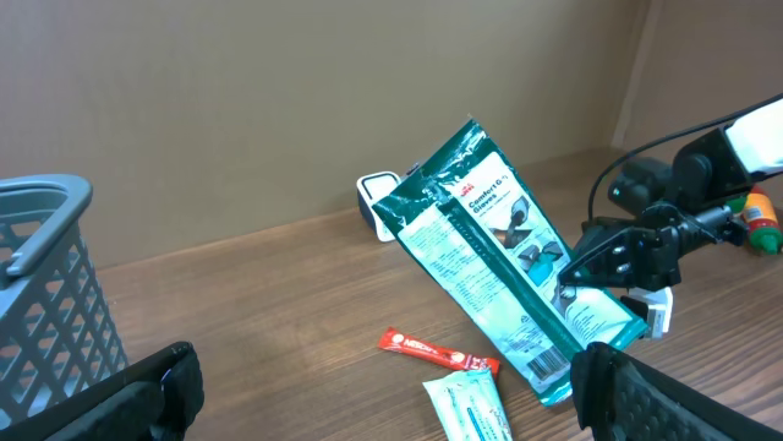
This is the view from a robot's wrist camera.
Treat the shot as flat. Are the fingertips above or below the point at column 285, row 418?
above
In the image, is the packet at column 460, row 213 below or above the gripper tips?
above
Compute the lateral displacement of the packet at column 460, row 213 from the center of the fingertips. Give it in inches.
2.4 in to the right
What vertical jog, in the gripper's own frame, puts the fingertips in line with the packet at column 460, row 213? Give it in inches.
3.0 in down
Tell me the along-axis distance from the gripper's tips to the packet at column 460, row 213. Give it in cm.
24.9 cm
